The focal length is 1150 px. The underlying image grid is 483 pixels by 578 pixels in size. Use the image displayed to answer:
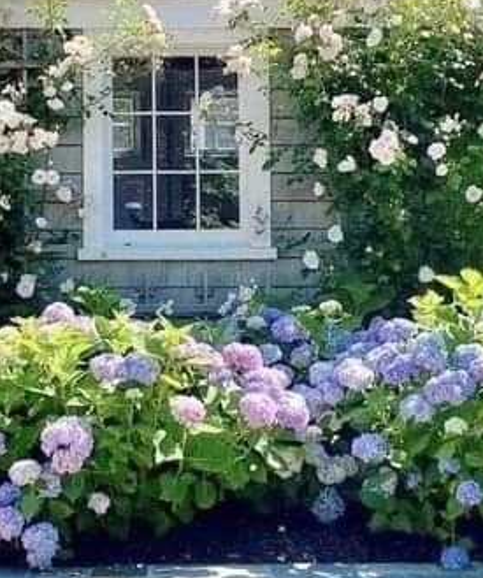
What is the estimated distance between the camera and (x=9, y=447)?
16.4 feet

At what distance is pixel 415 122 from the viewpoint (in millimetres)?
7246

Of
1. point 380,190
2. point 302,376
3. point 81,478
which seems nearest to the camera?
point 81,478

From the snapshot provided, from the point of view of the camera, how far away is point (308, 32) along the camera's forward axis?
23.1 ft

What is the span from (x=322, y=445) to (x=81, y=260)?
9.36 feet

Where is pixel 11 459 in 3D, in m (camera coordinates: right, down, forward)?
(-1.00, 0.74, 5.00)

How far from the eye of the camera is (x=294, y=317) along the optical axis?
6.30m

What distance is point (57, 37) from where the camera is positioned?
750cm

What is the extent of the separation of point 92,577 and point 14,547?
43 centimetres

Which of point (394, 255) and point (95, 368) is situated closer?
point (95, 368)

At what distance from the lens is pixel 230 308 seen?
6.97m

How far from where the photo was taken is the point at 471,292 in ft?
19.5

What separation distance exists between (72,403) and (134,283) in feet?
9.62

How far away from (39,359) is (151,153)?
3.13m

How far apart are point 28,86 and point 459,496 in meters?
4.06

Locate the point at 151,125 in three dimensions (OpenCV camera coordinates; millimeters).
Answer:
(-625, -1140, 7952)

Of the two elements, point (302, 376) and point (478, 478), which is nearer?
point (478, 478)

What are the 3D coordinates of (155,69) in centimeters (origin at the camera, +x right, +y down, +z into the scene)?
(-58, -148, 765)

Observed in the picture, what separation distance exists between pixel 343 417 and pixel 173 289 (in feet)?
8.91

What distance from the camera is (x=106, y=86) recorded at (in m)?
7.70

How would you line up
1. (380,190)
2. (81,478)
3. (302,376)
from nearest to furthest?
(81,478) < (302,376) < (380,190)

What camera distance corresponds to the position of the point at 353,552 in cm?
517

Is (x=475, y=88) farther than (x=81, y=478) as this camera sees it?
Yes
